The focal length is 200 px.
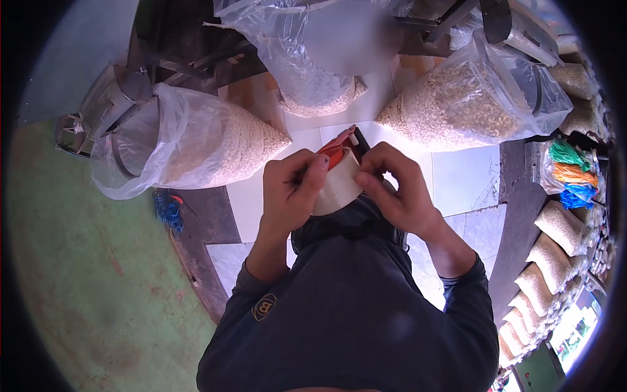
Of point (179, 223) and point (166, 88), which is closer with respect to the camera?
point (166, 88)

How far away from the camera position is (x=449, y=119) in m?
0.58

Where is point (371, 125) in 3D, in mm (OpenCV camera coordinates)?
(395, -501, 1317)

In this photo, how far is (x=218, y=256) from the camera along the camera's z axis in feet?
6.12

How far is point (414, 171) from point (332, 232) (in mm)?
275

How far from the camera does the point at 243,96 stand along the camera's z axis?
1.38 meters

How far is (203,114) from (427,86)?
2.791ft

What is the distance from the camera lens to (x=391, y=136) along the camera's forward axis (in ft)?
4.24

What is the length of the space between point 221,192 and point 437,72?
1.75 m

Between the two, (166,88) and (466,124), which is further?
(466,124)

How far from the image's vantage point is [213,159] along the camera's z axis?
0.70 meters

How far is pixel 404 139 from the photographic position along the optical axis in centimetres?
127.4

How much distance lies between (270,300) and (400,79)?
5.234ft

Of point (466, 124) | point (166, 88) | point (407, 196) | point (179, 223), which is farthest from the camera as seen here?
point (179, 223)

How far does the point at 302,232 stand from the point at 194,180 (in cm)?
45.6

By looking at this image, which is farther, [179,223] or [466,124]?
[179,223]

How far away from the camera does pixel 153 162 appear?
37.7 centimetres

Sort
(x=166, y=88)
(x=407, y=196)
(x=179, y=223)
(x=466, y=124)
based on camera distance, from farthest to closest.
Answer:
1. (x=179, y=223)
2. (x=466, y=124)
3. (x=166, y=88)
4. (x=407, y=196)

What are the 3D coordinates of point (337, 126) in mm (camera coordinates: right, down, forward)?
(154, -491, 1351)

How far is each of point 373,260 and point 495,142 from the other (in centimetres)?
68.3

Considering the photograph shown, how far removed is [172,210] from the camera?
1.76 metres

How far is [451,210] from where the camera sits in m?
1.48

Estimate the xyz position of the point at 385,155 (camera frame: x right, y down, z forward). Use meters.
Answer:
(0.081, -0.048, 0.220)
